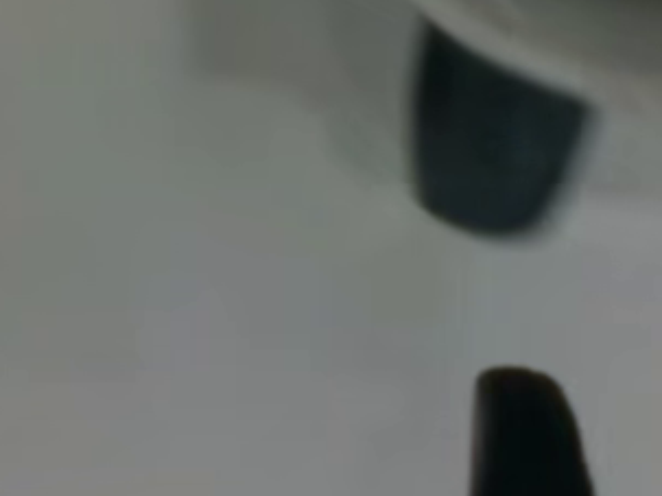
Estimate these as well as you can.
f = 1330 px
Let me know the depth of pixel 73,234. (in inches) approx. 10.9 inches
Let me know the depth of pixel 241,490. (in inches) approx. 12.3 inches
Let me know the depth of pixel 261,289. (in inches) approx. 11.0 inches
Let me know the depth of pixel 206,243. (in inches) approx. 10.8 inches
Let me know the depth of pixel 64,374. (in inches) approx. 11.7 inches
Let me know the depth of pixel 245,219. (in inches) approx. 10.6 inches
